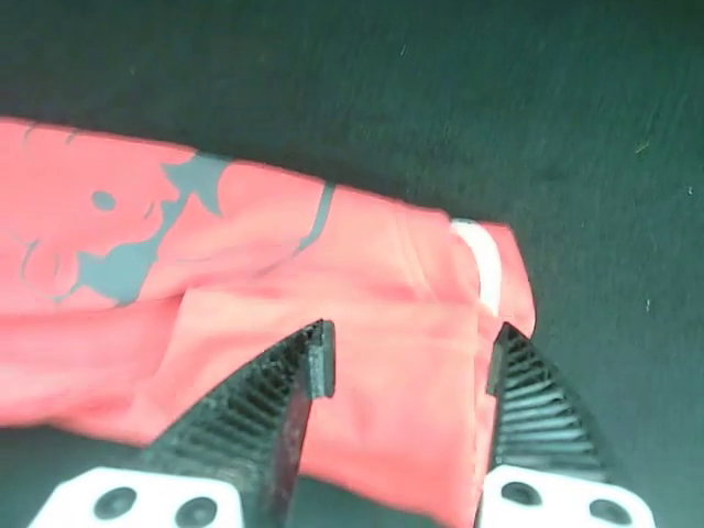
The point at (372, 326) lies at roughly 19.5 cm from the camera.
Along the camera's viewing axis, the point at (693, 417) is 23.8 cm out.
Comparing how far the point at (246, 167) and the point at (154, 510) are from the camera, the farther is the point at (246, 167).
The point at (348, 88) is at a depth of 20.4 cm.
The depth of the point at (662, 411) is 23.6 cm.
